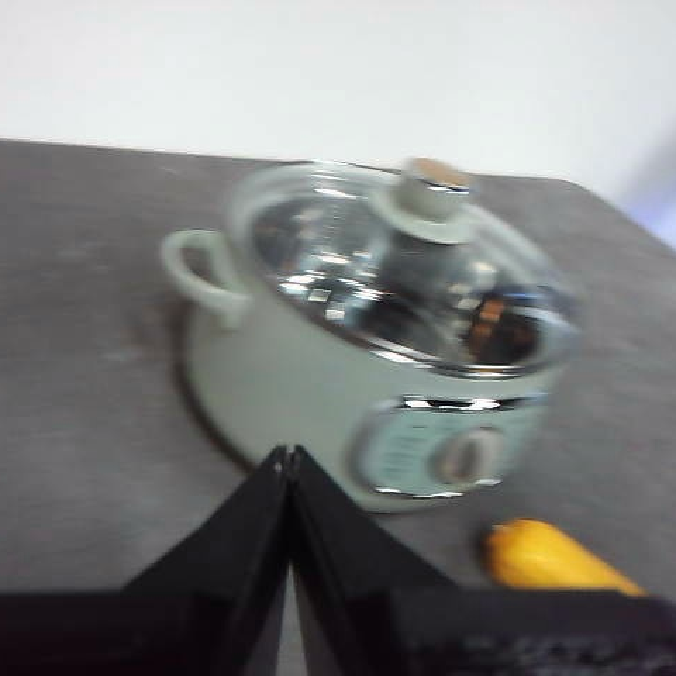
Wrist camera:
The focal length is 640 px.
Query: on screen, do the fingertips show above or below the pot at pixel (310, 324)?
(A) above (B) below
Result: B
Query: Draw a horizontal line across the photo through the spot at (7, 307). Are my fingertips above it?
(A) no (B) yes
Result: A
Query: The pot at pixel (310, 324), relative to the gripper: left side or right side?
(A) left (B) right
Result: B
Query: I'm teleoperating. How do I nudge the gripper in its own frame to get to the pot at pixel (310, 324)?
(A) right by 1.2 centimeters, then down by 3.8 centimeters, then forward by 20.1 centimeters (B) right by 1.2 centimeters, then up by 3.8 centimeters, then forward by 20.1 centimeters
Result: A
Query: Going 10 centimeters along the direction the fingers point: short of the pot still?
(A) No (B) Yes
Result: B
